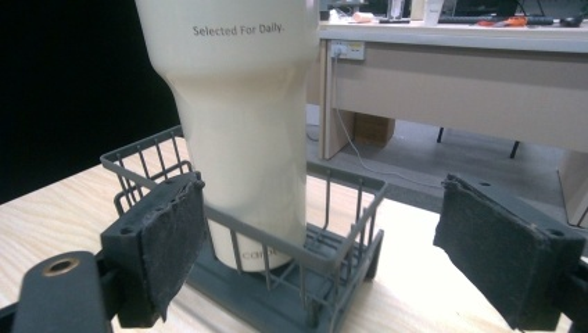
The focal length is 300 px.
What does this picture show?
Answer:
A large cream tumbler stands in a dark wire basket on a light wooden table, with two dark gripper fingers in the foreground and a cluttered desk in the background.
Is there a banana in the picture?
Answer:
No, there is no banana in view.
Estimate how far the spot @ (243, 125) lies from the basket @ (347, 208) in the physical scene.
Answer:
233 mm
What's the range from the camera to the spot at (322, 97)?
Answer:
1704 mm
Figure out whether the spot at (254, 164) or the basket @ (347, 208) is nearer the camera.
Answer:
the spot at (254, 164)
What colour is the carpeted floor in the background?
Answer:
Grey
